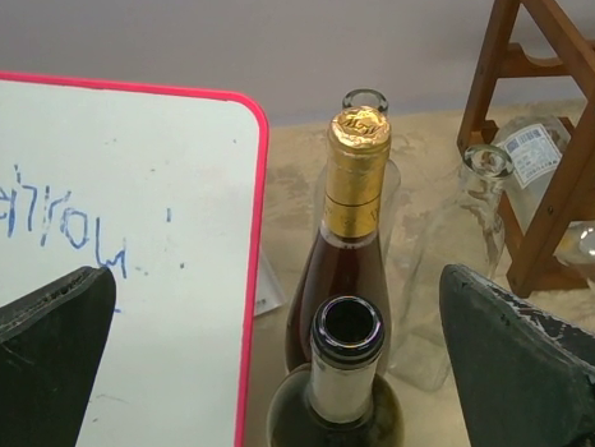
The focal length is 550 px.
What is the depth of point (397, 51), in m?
0.68
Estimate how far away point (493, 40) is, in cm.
58.4
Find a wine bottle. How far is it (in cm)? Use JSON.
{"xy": [333, 423], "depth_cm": 25.7}
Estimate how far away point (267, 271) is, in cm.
57.5
